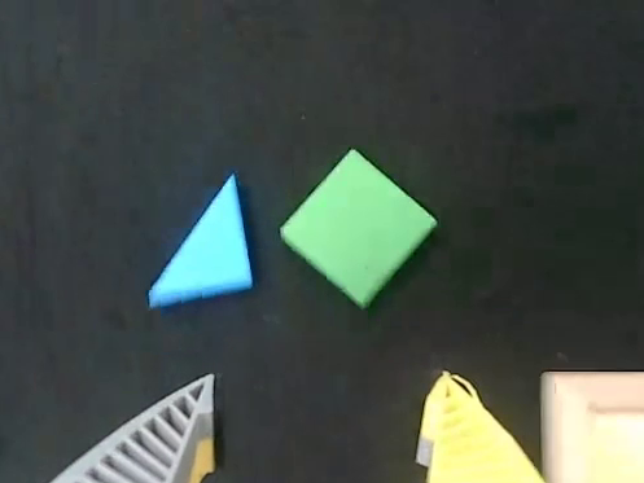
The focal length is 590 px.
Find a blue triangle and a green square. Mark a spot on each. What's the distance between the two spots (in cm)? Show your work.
Blue triangle: at (210, 264), depth ~ 18.4 cm
Green square: at (358, 225), depth ~ 17.9 cm
Difference across the image ~ 4.7 cm
Depth difference = 18.4 - 17.9 = 0.5 cm
Straight-line distance = sqrt(difference across the image**2 + depth difference**2) = sqrt(4.7**2 + 0.5**2) = 4.7 cm
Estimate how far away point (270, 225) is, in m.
0.189
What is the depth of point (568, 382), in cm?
17.9
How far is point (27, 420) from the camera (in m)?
0.198
